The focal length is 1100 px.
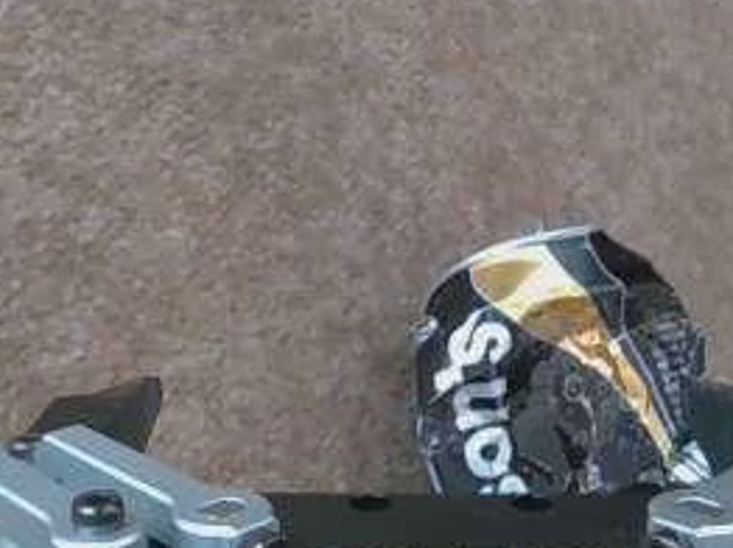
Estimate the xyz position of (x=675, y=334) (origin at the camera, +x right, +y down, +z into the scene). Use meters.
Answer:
(0.080, 0.015, 0.285)

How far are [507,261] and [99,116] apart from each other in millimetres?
101

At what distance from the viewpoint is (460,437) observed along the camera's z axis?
252mm

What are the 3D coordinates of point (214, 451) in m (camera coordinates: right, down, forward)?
(-0.033, 0.038, 0.244)

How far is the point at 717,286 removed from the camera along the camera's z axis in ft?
1.31

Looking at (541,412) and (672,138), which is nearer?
(541,412)

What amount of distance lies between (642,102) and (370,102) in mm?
142

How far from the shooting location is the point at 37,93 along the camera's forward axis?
0.24 meters

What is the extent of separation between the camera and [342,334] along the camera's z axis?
10.94 inches

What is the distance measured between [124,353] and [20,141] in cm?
5.1

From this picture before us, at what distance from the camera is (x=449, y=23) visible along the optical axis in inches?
13.66

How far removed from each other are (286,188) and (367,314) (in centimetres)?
3.9

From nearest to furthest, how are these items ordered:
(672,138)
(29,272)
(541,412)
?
(29,272) < (541,412) < (672,138)

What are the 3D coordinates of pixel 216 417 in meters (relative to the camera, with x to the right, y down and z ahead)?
(-0.033, 0.031, 0.247)

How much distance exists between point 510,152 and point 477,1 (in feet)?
0.18

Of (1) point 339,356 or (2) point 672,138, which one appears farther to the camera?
(2) point 672,138

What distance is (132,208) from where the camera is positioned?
0.25m

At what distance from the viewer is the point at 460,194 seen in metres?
0.32

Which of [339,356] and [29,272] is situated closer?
[29,272]

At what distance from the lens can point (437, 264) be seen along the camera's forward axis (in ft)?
1.01

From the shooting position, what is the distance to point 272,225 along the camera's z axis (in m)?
0.27

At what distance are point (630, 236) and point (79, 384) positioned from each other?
211 millimetres

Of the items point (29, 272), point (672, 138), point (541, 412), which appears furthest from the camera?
point (672, 138)
